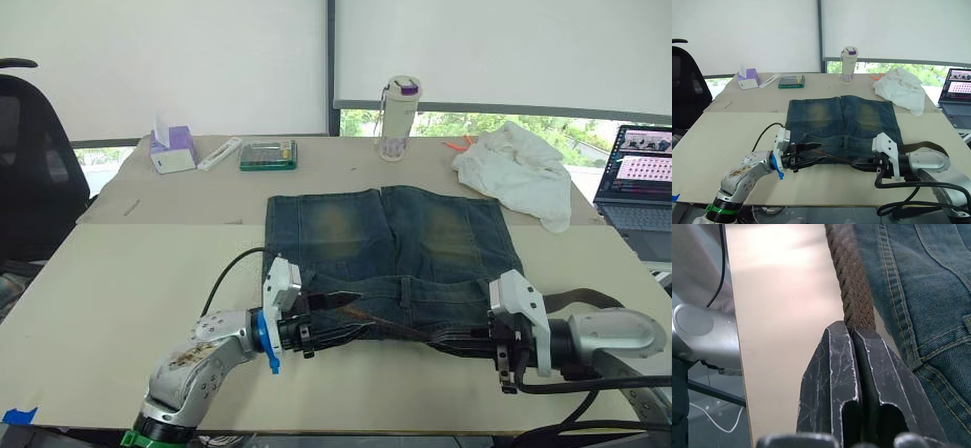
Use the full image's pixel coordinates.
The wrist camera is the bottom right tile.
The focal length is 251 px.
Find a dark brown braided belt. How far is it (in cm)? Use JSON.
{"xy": [843, 253], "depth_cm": 9.8}
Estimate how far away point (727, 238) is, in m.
0.295
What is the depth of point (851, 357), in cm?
6.9
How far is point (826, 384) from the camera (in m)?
0.061
